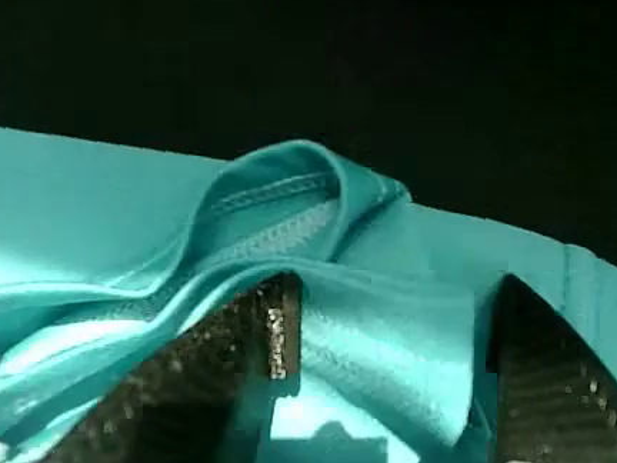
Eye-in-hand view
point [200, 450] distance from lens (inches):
3.5
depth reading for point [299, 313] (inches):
5.0
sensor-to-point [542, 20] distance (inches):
6.2
